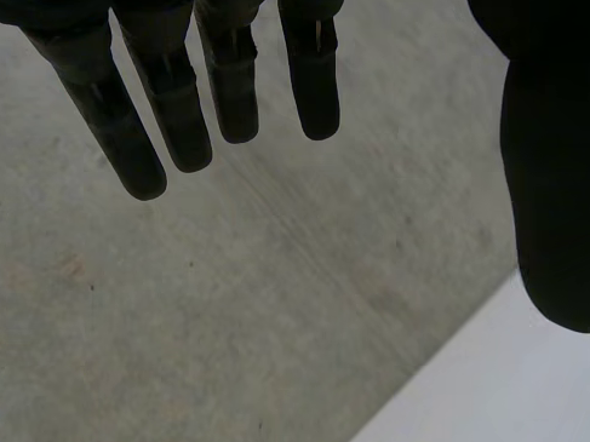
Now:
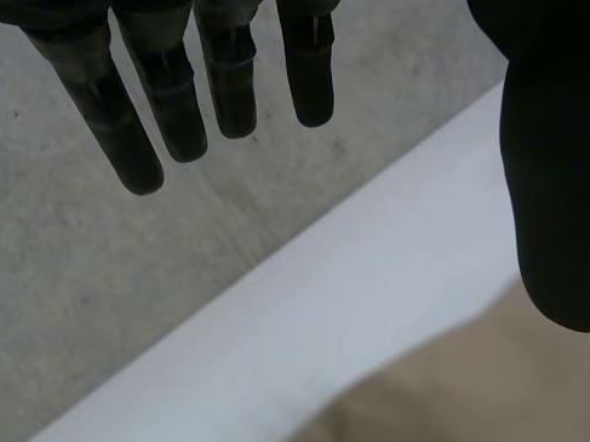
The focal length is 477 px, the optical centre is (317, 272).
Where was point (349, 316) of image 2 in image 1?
[545, 439]
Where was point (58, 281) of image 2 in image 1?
[236, 409]
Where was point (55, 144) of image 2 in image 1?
[223, 285]
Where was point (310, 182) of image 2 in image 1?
[460, 276]
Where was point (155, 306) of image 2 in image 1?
[324, 424]
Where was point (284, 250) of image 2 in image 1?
[444, 351]
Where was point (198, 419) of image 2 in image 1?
out of view
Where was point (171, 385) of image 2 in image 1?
out of view
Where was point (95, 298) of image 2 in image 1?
[269, 422]
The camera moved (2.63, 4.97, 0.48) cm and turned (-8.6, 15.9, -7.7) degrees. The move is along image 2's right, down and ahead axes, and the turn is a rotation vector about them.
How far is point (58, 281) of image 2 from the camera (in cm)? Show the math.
In image 1: (236, 409)
Lens distortion: small
Without the rotation = (236, 409) rotated by (8.6, -15.9, 7.7) degrees = (80, 321)
Parallax in y = 321 − 281 = 40 px
Pixels from centre = 321 − 272 = 49 px
Depth = (focal length × move down − pixels from centre × move ahead) ÷ parallax = (477 × 4.97 − 49 × 0.48) ÷ 40 = (2370.69 − 23.52) ÷ 40 = 2347.17 ÷ 40 = 58.7 cm
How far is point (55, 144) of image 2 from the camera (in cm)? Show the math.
In image 1: (223, 285)
Lens distortion: small
Without the rotation = (223, 285) rotated by (8.6, -15.9, 7.7) degrees = (76, 187)
Parallax in y = 187 − 144 = 43 px
Pixels from centre = 187 − 272 = -85 px
Depth = (focal length × move down − pixels from centre × move ahead) ÷ parallax = (477 × 4.97 − (-85) × 0.48) ÷ 43 = (2370.69 − (-40.8)) ÷ 43 = 2411.49 ÷ 43 = 56.1 cm
